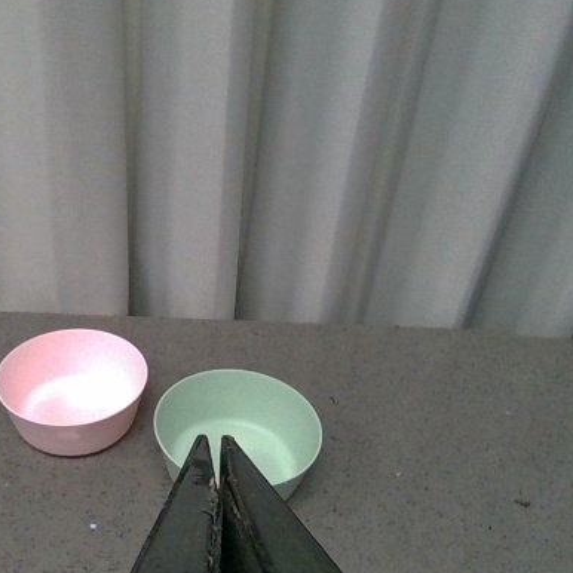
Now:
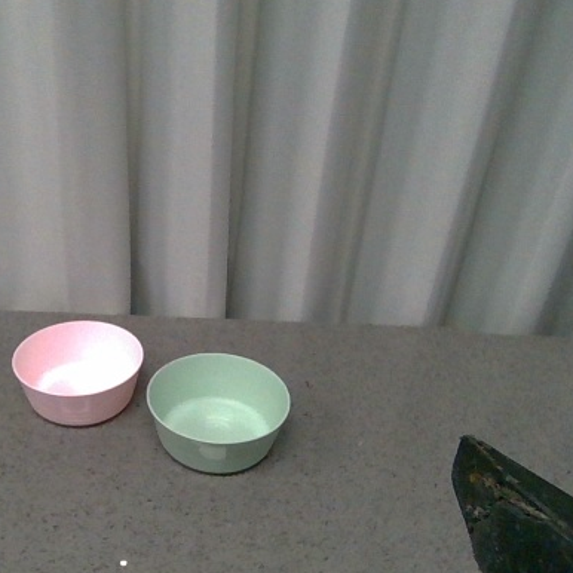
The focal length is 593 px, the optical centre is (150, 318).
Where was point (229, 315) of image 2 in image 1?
[239, 314]
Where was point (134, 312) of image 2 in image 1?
[132, 312]
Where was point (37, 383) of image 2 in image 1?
[24, 408]
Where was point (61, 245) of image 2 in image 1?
[50, 239]
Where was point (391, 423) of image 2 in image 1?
[431, 449]
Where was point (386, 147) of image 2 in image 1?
[421, 127]
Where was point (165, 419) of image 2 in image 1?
[174, 450]
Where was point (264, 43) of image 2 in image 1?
[286, 5]
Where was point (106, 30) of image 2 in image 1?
out of view
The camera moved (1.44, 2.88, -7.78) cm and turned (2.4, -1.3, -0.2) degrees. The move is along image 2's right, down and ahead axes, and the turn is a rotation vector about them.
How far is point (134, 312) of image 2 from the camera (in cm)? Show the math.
In image 1: (132, 312)
Lens distortion: small
With the camera's turn undone = (132, 312) rotated by (-2.4, 1.3, 0.2) degrees = (145, 337)
Disparity in y = 337 − 312 = 25 px
Pixels from centre = 337 − 318 = 19 px
Depth = (focal length × move down − pixels from centre × move ahead) / disparity = (593 × 2.88 − 19 × (-7.78)) / 25 = (1707.84 − (-147.82)) / 25 = 1855.66 / 25 = 74.2 cm
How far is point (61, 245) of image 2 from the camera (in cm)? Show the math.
In image 1: (50, 239)
Lens distortion: small
With the camera's turn undone = (50, 239) rotated by (-2.4, 1.3, 0.2) degrees = (64, 264)
Disparity in y = 264 − 245 = 19 px
Pixels from centre = 264 − 318 = -54 px
Depth = (focal length × move down − pixels from centre × move ahead) / disparity = (593 × 2.88 − (-54) × (-7.78)) / 19 = (1707.84 − 420.12) / 19 = 1287.72 / 19 = 67.8 cm
